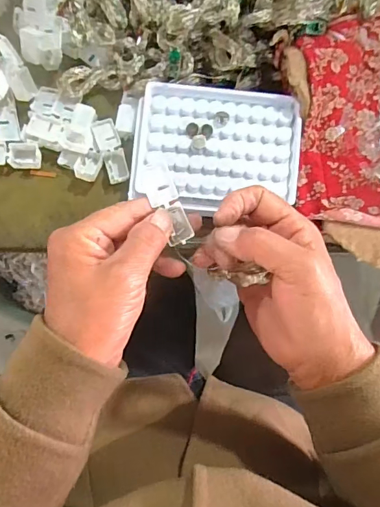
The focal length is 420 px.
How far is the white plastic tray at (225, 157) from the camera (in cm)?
34.0
